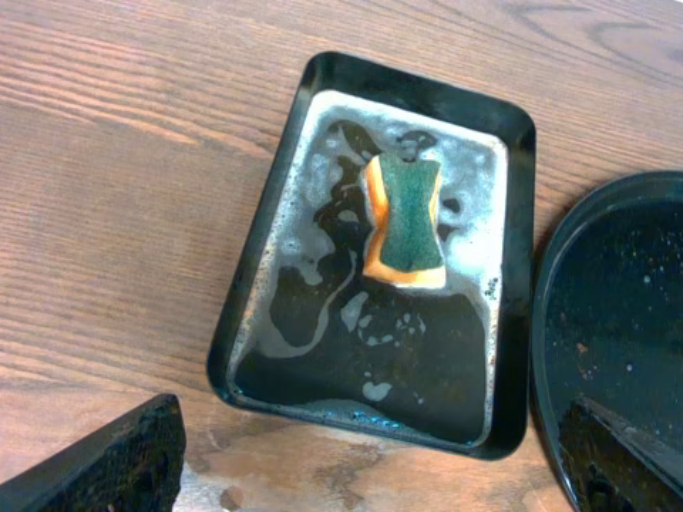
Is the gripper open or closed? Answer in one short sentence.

The gripper is open.

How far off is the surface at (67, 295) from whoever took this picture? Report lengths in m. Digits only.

0.294

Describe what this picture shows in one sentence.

A green and orange sponge sits in soapy water in a black rectangular pan on a wooden surface, with part of a round black pan to the right and gripper fingers at the bottom corners.

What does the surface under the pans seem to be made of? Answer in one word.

Wood

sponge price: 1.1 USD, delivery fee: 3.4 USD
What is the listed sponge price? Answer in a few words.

1.1 USD

